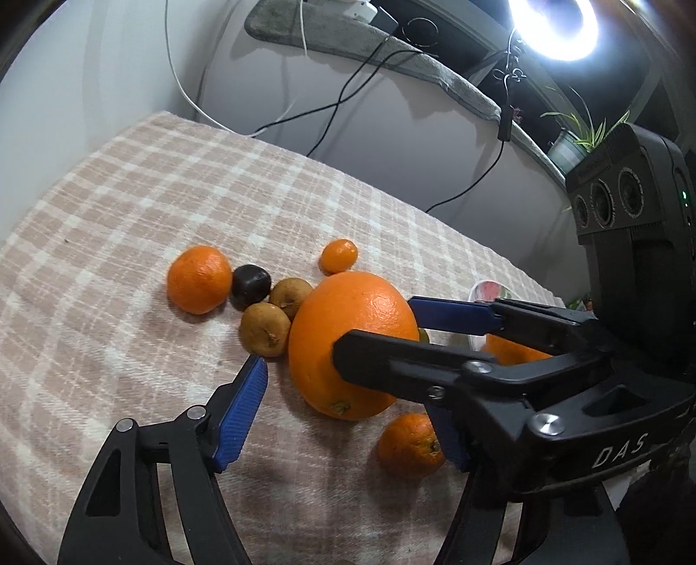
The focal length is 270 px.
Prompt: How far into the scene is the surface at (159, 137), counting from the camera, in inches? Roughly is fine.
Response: roughly 8 in

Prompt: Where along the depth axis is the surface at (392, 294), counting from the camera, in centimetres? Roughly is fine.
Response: roughly 11 cm

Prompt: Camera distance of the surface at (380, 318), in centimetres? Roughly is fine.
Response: roughly 10 cm

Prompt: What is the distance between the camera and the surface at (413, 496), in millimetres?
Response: roughly 120 mm

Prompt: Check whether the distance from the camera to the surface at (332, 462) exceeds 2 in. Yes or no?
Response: yes

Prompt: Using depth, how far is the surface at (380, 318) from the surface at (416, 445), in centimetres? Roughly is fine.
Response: roughly 7 cm

